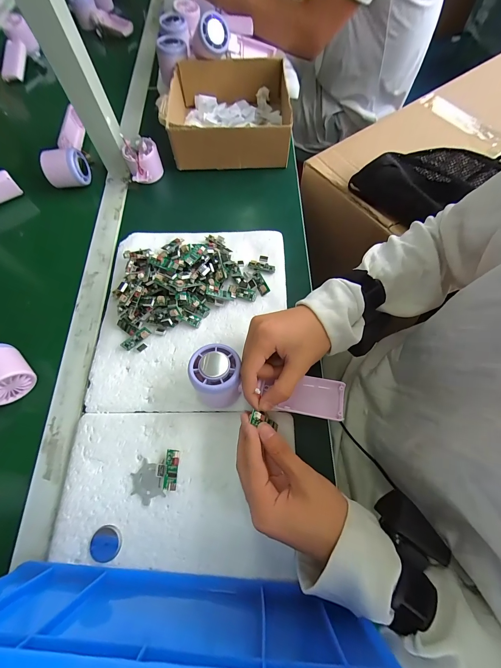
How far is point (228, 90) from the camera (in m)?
0.485
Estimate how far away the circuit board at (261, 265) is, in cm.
41.3
